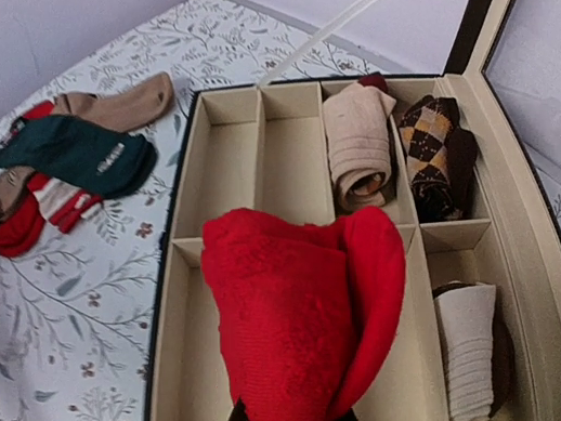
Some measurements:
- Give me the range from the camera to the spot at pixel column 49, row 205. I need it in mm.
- The spot at pixel column 49, row 205 sits about 343 millimeters away.
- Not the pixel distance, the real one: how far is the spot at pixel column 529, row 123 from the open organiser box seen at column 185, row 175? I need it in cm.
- Around 32.3 centimeters, point to point.
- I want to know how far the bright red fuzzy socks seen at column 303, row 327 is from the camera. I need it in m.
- Approximately 0.072 meters.
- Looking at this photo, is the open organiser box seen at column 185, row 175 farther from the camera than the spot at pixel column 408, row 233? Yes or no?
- Yes
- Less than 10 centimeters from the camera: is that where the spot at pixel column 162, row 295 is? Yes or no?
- No
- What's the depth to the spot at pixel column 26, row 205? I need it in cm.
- Depth: 35.1 centimeters.
